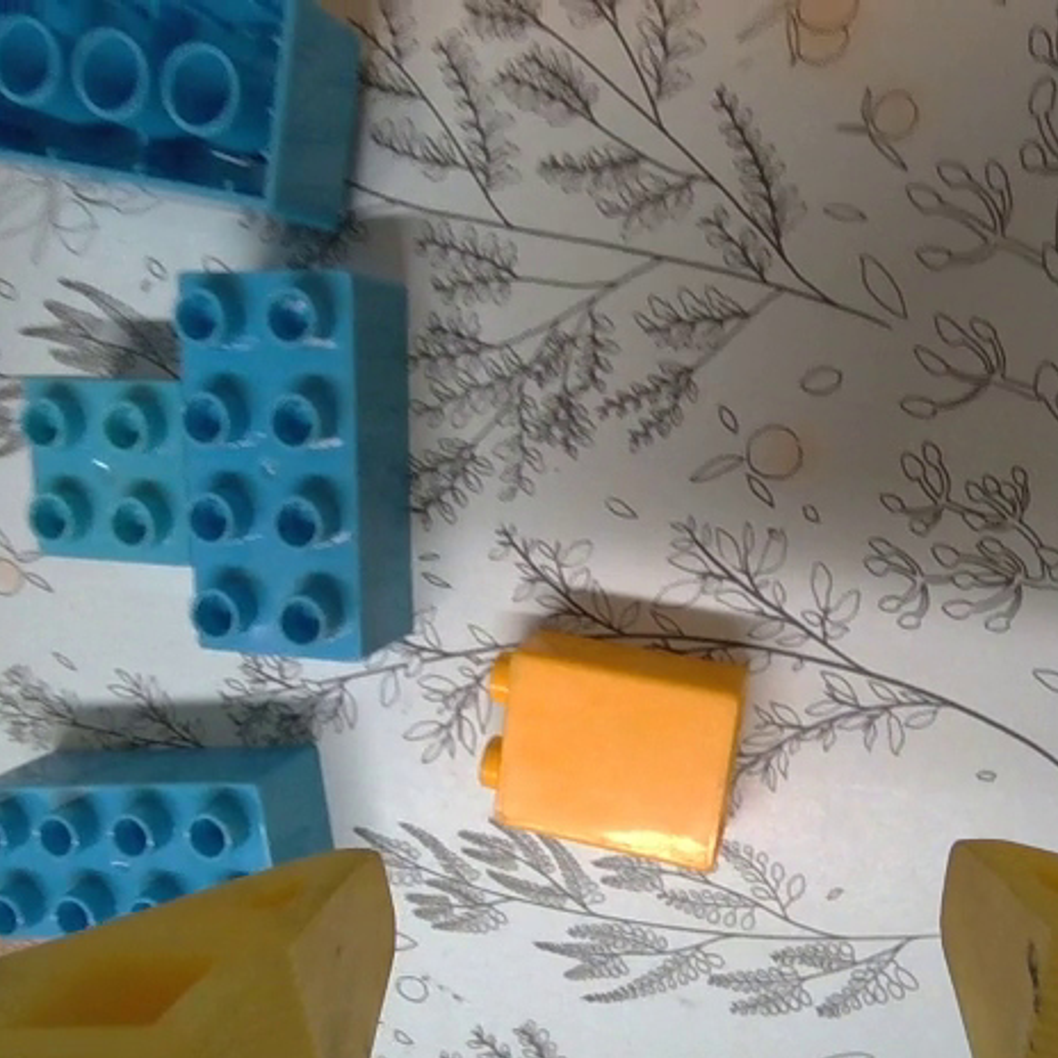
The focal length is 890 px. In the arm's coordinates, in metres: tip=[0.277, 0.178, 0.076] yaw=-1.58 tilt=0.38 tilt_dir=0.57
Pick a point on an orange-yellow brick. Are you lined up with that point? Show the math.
Orange-yellow brick: at (616, 749)
Spot straight below the gripper: (730, 735)
Error right in the image ≈ -0.018 m
Error up in the image ≈ -0.003 m
Image right, in the arm's axes = (cos(yaw), sin(yaw)) = (cos(-1.58), sin(-1.58)) = (-0.009, -1.000)
Image up, in the arm's axes = (-sin(yaw), cos(yaw)) = (1.000, -0.009)
Move = error right × image right + error up × image up = -0.018 × (-0.009, -1.000) + (-0.003) × (1.000, -0.009) = (-0.003, 0.018) m
New position = tip + move = (0.277, 0.178) + (-0.003, 0.018) = (0.274, 0.196) m
Distance to move = √((-0.003)² + 0.018²) = 0.018 m
Lined up (within 0.02 m)? 0.018 < 0.02, so yes
